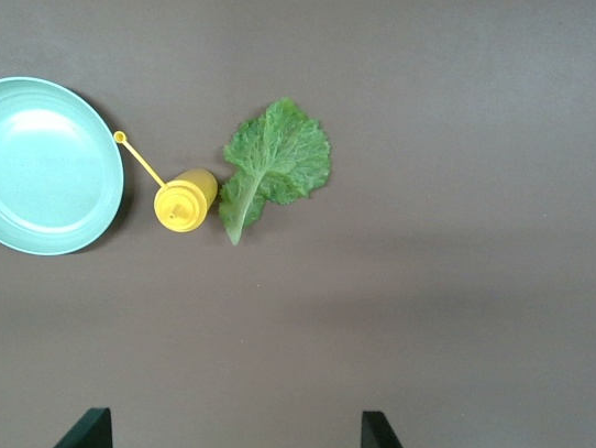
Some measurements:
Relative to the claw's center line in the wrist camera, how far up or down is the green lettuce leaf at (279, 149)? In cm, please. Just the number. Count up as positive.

+15.5

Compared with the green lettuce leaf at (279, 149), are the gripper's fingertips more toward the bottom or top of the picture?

bottom

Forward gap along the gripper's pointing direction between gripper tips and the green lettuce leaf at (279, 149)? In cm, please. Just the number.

34.7

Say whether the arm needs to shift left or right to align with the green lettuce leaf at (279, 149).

right

